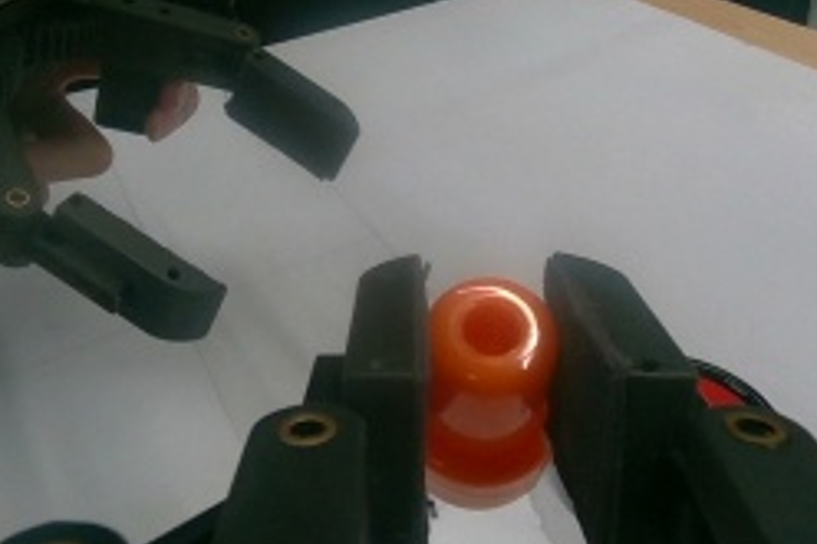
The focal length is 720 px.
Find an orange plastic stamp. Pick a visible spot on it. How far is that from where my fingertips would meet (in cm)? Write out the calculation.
Where the fingertips would meet: at (480, 318), depth ≈ 11.2 cm
Orange plastic stamp: at (495, 344), depth ≈ 9.4 cm
Ahead = object depth − fingertip depth = 9.4 − 11.2 = -1.8 cm
Right of the fingertips ≈ 0.1 cm
Down from the fingertips ≈ 0.2 cm
Straight-line distance = √(ahead² + right² + down²) = √((-1.8)² + 0.1² + 0.2²) = 1.8 cm
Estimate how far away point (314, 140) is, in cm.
21.8
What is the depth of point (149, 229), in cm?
34.2
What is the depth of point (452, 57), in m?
0.471
